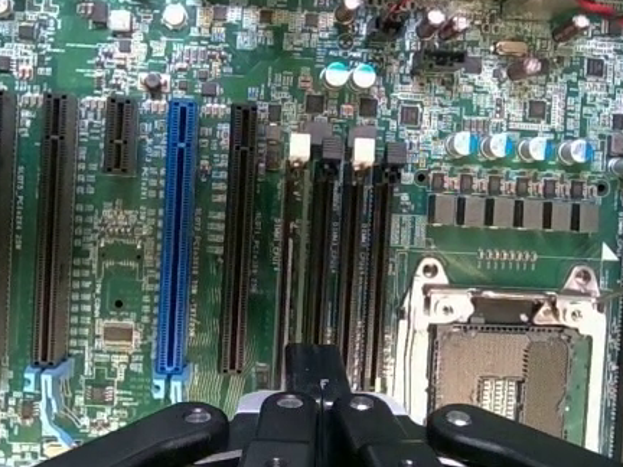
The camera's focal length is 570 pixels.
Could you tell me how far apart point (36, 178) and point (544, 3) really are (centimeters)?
17.9 cm
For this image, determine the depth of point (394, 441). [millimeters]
100 mm
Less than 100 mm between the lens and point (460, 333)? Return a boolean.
False
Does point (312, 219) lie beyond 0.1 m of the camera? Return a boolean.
True
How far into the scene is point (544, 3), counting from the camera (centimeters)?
18.6 cm
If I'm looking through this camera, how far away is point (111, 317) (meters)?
0.192 m
